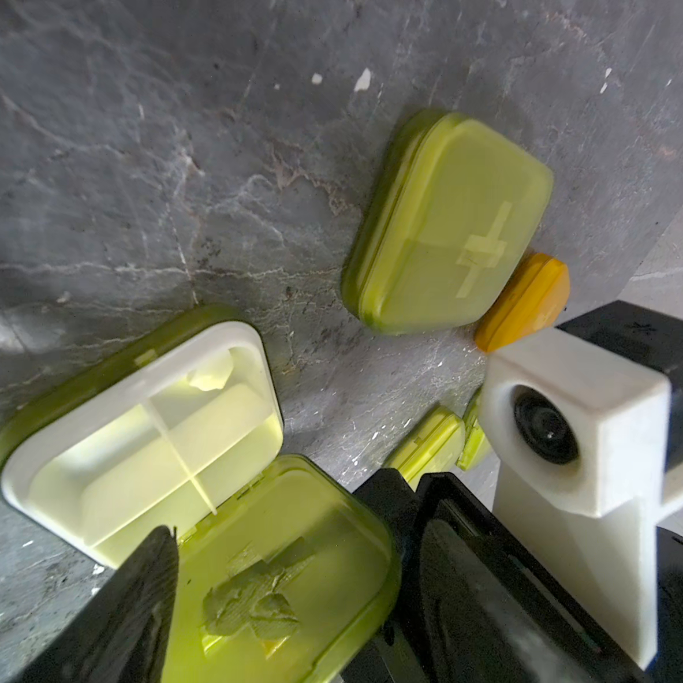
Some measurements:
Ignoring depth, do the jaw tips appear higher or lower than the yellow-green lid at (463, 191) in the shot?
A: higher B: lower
B
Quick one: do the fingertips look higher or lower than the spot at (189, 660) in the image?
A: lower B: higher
B
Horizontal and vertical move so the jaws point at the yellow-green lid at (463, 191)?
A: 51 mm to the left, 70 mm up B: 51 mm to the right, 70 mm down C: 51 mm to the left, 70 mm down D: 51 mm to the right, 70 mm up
D
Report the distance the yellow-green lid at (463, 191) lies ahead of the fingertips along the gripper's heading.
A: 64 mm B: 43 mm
A
